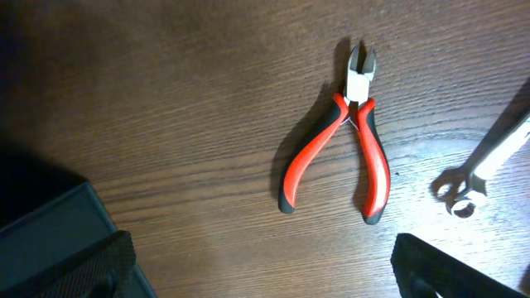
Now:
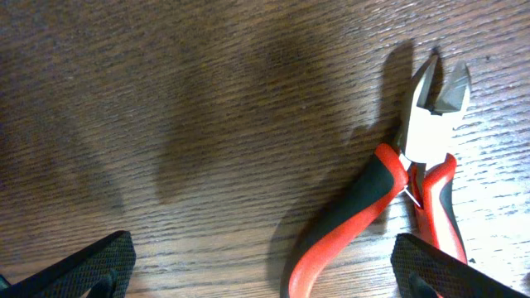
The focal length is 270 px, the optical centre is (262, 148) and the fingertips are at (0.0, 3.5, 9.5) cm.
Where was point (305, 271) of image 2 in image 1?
[293, 172]
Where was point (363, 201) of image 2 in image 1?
[325, 124]
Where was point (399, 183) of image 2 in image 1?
[344, 112]
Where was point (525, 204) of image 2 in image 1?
[422, 134]
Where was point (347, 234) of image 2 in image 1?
[317, 144]
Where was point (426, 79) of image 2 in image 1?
[354, 55]
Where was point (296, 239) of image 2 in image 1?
[288, 159]
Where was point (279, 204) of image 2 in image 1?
[278, 134]
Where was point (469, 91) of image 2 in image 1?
[379, 63]
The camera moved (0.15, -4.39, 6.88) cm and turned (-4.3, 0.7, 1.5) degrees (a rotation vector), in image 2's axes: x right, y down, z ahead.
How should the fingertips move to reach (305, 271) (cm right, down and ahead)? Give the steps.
Match in image 1: (293, 172)
Lens distortion: small
Corrected for the turn = (293, 172) rotated by (4.3, -0.7, -1.5) degrees = (290, 151)
Shift in y = 151 - 271 = -120 px
Pixels from centre = 151 - 148 = 3 px
Depth = (focal length * move down - pixels from centre * move ahead) / shift = (270 * (-4.39) - 3 * 6.88) / (-120) = (-1185.3 - 20.64) / (-120) = -1205.94 / (-120) = 10.0 cm
Right of the camera = (x - centre x) * depth / focal length = (305 - 262) * 10.0 / 270 = 1.6 cm
Down from the camera = (y - centre y) * depth / focal length = (271 - 148) * 10.0 / 270 = 4.6 cm
Offset = (right, down, depth) - fingertips = (1.6, 4.6, 10.0) - (0.0, 3.5, 9.5) = (1.6, 1.1, 0.5) cm
Is that point where the fingertips would close? maybe
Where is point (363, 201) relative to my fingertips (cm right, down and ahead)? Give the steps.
Match in image 1: (325, 124)
Lens distortion: small
Corrected for the turn = (325, 124) rotated by (4.3, -0.7, -1.5) degrees = (321, 102)
Shift in y = 102 - 201 = -99 px
Pixels from centre = 102 - 148 = -46 px
Depth = (focal length * move down - pixels from centre * move ahead) / shift = (270 * (-4.39) - (-46) * 6.88) / (-99) = (-1185.3 - (-316.48)) / (-99) = -868.82 / (-99) = 8.8 cm
Right of the camera = (x - centre x) * depth / focal length = (363 - 262) * 8.8 / 270 = 3.3 cm
Down from the camera = (y - centre y) * depth / focal length = (201 - 148) * 8.8 / 270 = 1.7 cm
Offset = (right, down, depth) - fingertips = (3.3, 1.7, 8.8) - (0.0, 3.5, 9.5) = (3.3, -1.8, -0.7) cm
Is that point where the fingertips would close? no
